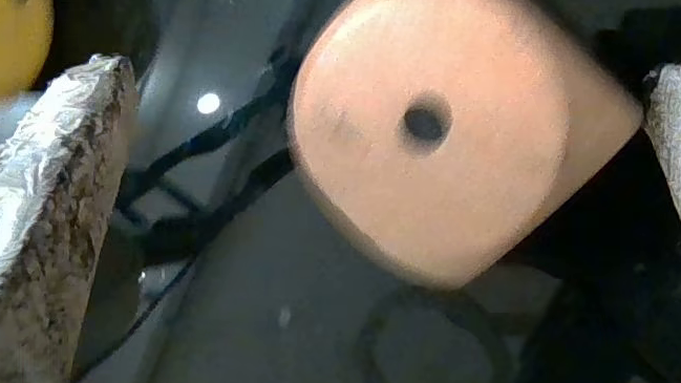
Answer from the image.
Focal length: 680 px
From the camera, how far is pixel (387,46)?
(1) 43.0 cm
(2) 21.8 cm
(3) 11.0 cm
(3)
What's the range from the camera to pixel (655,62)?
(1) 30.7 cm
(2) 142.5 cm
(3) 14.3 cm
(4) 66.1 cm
(3)
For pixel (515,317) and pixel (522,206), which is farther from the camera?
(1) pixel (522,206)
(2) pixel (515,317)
(2)
